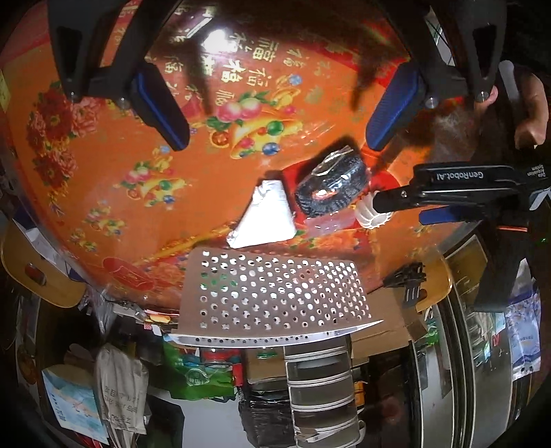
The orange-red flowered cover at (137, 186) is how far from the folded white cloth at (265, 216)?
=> approximately 5.4 inches
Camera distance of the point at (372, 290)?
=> approximately 22.5 inches
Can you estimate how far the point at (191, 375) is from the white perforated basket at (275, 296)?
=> approximately 41.1 inches
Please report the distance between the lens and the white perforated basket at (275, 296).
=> approximately 9.5 inches
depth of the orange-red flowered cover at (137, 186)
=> approximately 7.1 inches
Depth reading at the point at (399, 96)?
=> approximately 2.7 inches
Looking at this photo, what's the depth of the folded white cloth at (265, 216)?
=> approximately 7.9 inches
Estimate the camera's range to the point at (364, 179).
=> approximately 6.4 inches
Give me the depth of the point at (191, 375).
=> approximately 31.2 inches
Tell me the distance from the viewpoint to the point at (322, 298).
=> approximately 10.2 inches
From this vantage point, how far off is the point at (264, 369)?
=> approximately 33.8 inches
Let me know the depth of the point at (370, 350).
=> approximately 19.5 inches
